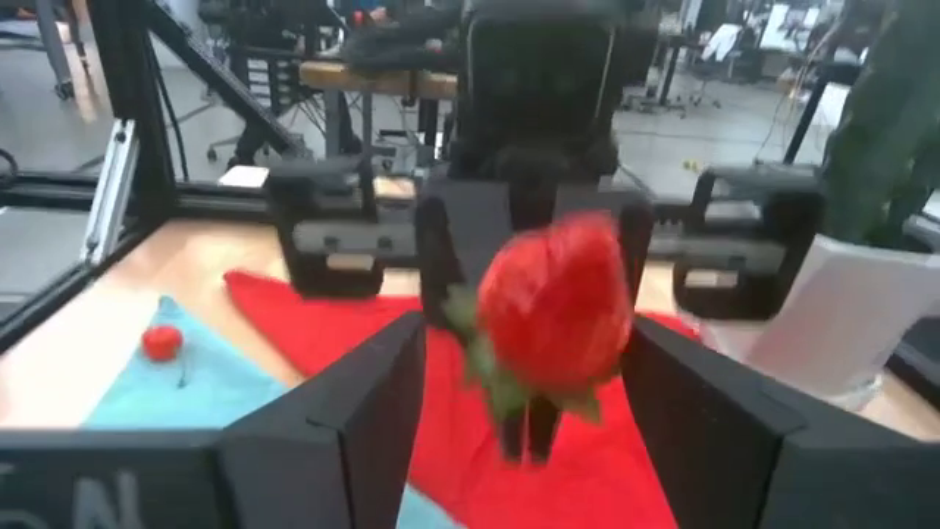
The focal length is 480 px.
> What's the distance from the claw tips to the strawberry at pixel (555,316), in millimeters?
21
